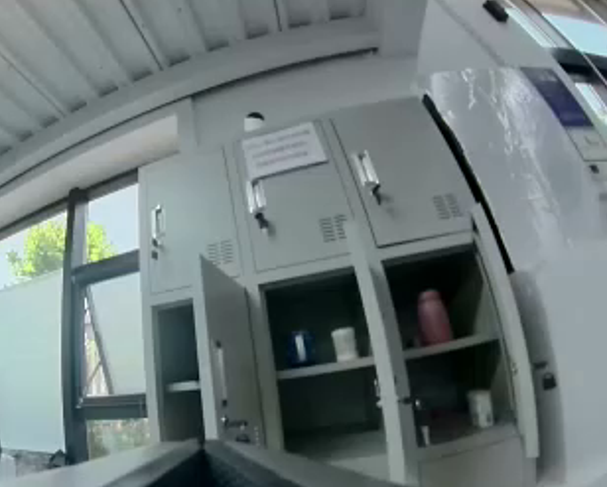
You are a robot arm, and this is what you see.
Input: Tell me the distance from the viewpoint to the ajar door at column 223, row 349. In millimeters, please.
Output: I'd estimate 462 millimeters.
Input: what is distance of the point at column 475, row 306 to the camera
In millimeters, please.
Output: Approximately 821 millimeters.
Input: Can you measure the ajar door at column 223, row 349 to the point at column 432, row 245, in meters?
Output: They're about 0.545 meters apart.
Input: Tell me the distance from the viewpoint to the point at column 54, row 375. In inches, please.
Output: Its depth is about 50.4 inches.
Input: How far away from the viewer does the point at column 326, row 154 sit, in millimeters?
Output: It's roughly 843 millimeters from the lens.
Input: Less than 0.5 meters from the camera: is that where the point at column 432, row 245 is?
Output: Nope
